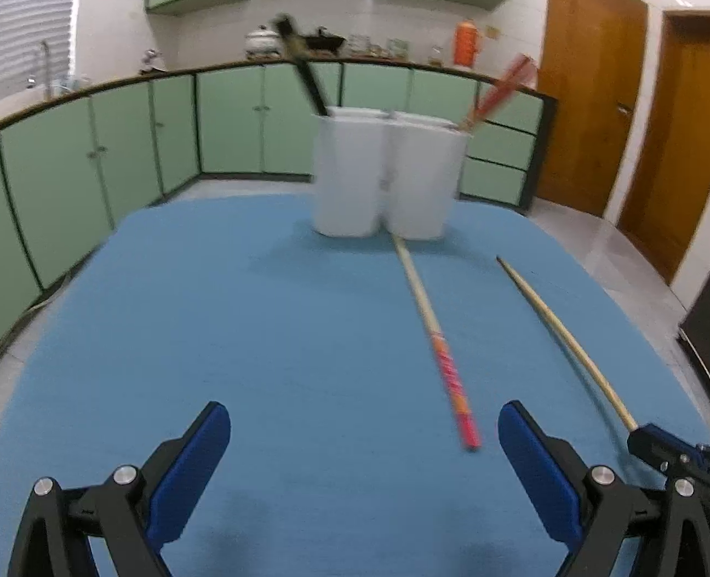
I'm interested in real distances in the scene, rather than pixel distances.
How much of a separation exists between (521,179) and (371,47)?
116.8 cm

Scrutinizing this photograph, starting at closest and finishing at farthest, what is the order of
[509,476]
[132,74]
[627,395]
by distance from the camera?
[509,476]
[627,395]
[132,74]

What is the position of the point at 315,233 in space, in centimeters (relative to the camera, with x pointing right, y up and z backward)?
(-4.1, 5.7, -34.4)

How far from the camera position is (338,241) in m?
0.331

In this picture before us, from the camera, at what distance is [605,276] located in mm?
1395

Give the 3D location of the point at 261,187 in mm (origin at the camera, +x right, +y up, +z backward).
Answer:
(-557, 611, -1905)

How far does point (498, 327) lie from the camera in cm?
24.3

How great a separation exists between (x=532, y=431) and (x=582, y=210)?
2.930 metres

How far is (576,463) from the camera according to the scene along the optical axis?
0.214 feet

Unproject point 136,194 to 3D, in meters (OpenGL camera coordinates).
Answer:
(-1.120, 0.503, -1.427)

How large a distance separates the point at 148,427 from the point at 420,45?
2.467 m

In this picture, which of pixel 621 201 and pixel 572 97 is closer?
pixel 572 97

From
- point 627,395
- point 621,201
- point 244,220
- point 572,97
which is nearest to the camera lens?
point 627,395

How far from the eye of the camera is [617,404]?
16.9 centimetres

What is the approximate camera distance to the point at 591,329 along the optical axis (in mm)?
250

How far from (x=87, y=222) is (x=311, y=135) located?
1291mm

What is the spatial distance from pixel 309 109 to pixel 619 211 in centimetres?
245.2

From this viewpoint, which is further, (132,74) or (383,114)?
(132,74)

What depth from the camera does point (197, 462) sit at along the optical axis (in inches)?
3.18

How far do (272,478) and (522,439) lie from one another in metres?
0.117

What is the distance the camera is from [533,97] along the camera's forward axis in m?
1.444

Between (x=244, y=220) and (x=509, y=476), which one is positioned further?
(x=244, y=220)

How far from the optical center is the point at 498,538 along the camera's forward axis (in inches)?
4.56
